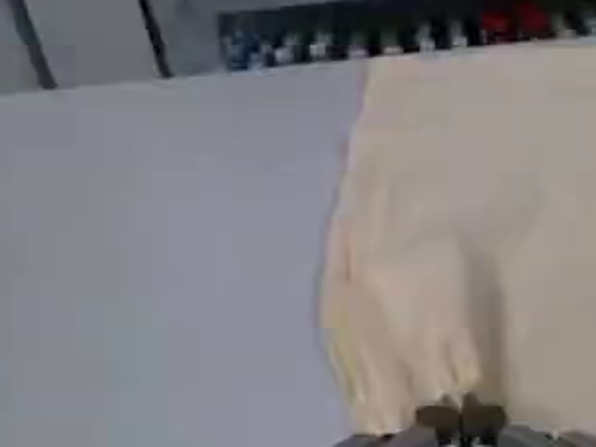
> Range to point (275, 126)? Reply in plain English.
From where the picture was taken, point (275, 126) is about 49.3 centimeters away.
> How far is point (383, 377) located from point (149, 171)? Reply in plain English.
The vector from point (383, 377) to point (149, 171) has a length of 26.8 centimeters.
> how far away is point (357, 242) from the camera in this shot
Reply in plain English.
The distance from the camera to point (357, 242) is 32.6 centimeters.
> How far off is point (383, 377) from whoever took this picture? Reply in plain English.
Measured from the camera, point (383, 377) is 24.3 centimeters away.
